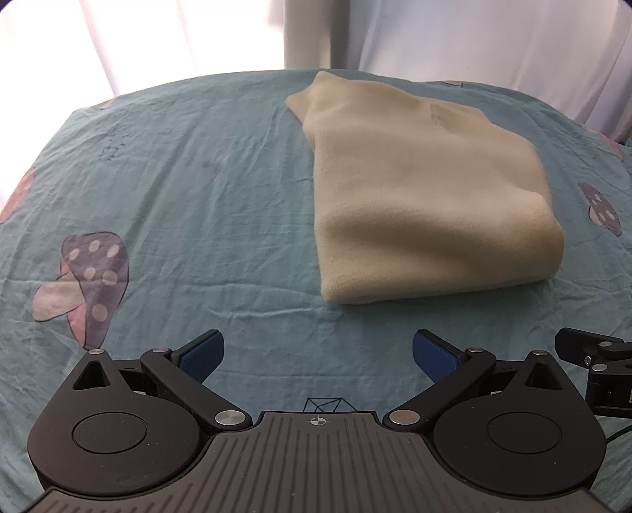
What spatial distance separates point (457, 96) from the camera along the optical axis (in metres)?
0.363

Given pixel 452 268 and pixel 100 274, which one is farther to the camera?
pixel 100 274

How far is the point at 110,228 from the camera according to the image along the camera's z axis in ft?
0.815

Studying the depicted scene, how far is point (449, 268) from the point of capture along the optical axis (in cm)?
18.0

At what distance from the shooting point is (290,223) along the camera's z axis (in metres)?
0.242

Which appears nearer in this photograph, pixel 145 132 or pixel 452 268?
pixel 452 268

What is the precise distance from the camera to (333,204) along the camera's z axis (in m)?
0.197

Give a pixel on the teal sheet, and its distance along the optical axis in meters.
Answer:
[190, 190], 0.268 meters

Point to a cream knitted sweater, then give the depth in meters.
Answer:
(427,190), 0.193 meters

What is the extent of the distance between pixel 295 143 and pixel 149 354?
0.266 meters

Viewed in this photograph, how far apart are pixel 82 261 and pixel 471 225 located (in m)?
0.338

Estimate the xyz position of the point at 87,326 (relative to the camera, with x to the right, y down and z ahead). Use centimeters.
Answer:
(-19.6, 5.7, 19.1)

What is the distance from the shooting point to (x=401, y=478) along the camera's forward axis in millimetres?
42

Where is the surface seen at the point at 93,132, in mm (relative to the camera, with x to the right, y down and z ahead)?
(-381, -218, 361)

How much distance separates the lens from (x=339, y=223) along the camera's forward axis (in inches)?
7.55

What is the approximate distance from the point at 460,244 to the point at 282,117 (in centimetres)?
26.2

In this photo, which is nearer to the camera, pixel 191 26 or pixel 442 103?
pixel 442 103

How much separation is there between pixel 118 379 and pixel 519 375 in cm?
11.9

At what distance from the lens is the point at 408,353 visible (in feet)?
0.606
